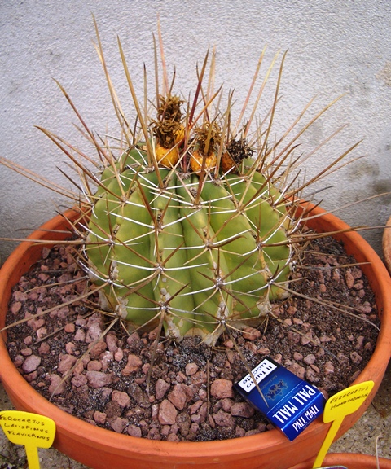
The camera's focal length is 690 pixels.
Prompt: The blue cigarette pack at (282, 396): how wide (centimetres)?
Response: 5.2

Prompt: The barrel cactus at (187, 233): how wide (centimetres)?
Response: 27.4

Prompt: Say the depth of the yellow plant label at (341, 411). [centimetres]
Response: 71.7

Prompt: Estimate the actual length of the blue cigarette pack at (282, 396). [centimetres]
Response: 8.2

